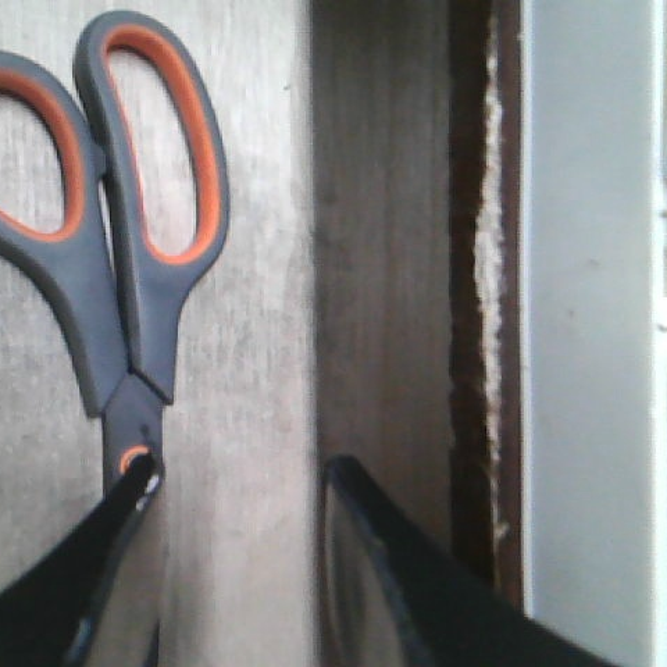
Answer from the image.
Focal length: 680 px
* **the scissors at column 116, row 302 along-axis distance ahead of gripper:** 7 cm
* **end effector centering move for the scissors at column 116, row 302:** 4 cm to the left, 1 cm up
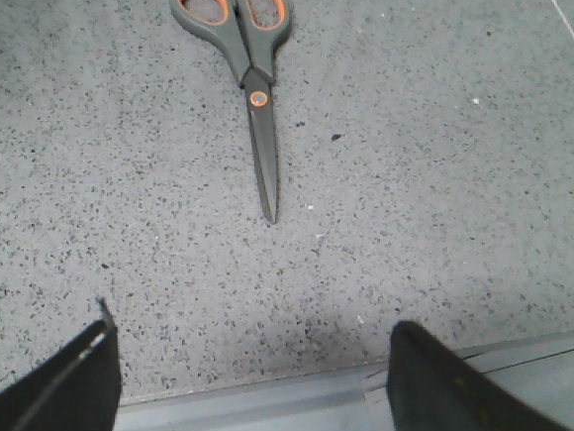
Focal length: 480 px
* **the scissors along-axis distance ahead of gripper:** 24 cm
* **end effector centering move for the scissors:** 0 cm to the left, 7 cm up
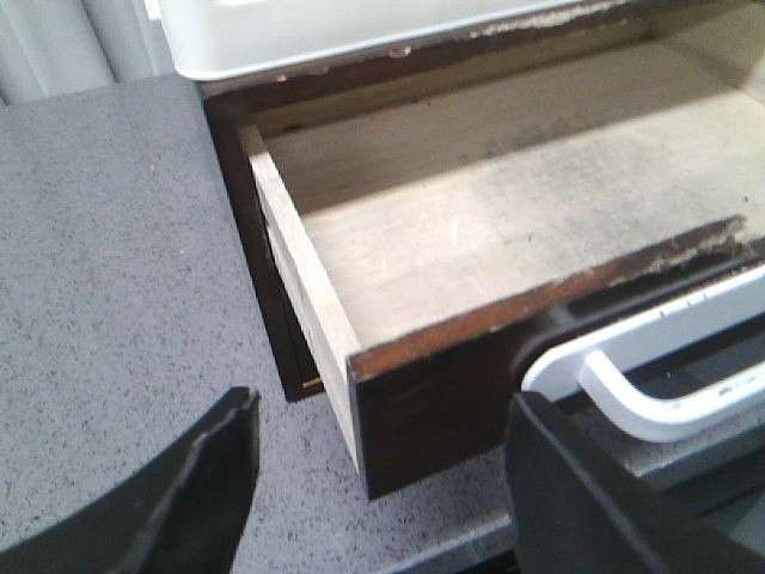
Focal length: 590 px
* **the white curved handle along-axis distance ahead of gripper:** 5 cm
